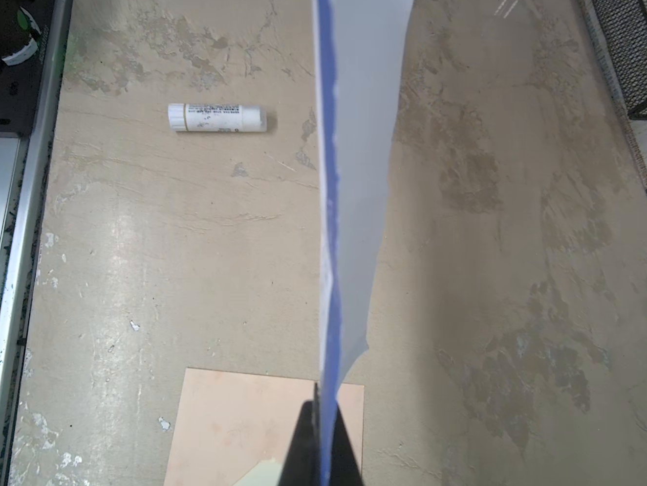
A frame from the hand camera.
**distance point 492,37 and the white glue stick near 220,118
(in cm)**
40.3 cm

**distance point 276,281 and point 53,180
(in cm)**
22.8 cm

**distance point 552,172 and point 552,180
(in cm)**
1.1 cm

**distance point 467,65 and point 400,142
(in cm)**
16.1 cm

**What's the range from the camera to point 53,180? (in cm)**
30.6 cm

**From where this photo was taken, how far away is point 467,65? (in cm)**
44.5 cm

